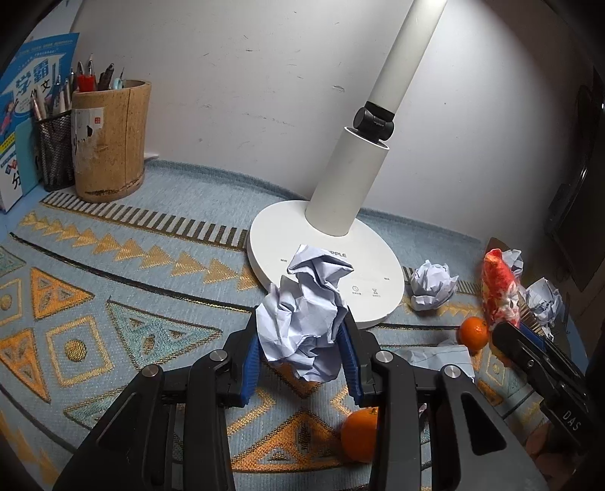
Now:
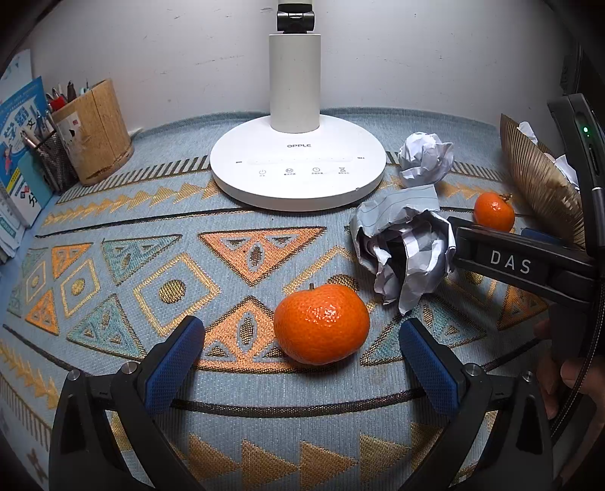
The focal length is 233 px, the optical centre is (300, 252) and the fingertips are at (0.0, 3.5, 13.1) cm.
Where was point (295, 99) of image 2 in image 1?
[343, 204]
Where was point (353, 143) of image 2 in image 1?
[379, 260]
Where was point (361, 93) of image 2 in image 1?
[382, 198]
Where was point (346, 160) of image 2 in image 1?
[375, 279]
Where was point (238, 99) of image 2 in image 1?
[270, 168]
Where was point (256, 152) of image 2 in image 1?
[294, 248]
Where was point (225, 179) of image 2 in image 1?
[268, 276]
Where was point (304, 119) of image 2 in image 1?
[343, 224]
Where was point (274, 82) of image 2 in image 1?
[329, 179]
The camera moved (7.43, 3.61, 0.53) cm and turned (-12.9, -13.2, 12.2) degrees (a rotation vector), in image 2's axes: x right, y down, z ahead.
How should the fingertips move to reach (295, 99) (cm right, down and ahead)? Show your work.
Match in image 1: (343, 204)
Lens distortion: noticeable, but triangulation still works here
Without the rotation = (343, 204) rotated by (12.9, 13.2, -12.2) degrees = (389, 124)
Parallax in x = 389 - 295 = 94 px
Pixels from centre = 389 - 300 = 89 px
Depth = (focal length × move right - pixels from centre × move ahead) / parallax = (233 × 7.43 - 89 × 0.53) / 94 = (1731.19 - 47.17) / 94 = 1684.02 / 94 = 17.9 cm
Right of the camera ≈ -0.5 cm
Down from the camera ≈ -13.9 cm
From the fingertips = (right, down, depth) - fingertips = (-0.5, -13.9, 17.9) - (0.0, 3.5, 13.1) = (-0.5, -17.4, 4.8) cm
Between the fingers? no
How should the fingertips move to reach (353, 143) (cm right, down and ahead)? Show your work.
Match in image 1: (379, 260)
Lens distortion: noticeable, but triangulation still works here
Without the rotation = (379, 260) rotated by (12.9, 13.2, -12.2) degrees = (442, 179)
Parallax in x = 442 - 353 = 89 px
Pixels from centre = 442 - 300 = 142 px
Depth = (focal length × move right - pixels from centre × move ahead) / parallax = (233 × 7.43 - 142 × 0.53) / 89 = (1731.19 - 75.26) / 89 = 1655.93 / 89 = 18.6 cm
Right of the camera ≈ 4.7 cm
Down from the camera ≈ -9.7 cm
From the fingertips = (right, down, depth) - fingertips = (4.7, -9.7, 18.6) - (0.0, 3.5, 13.1) = (4.7, -13.2, 5.5) cm
Between the fingers? no
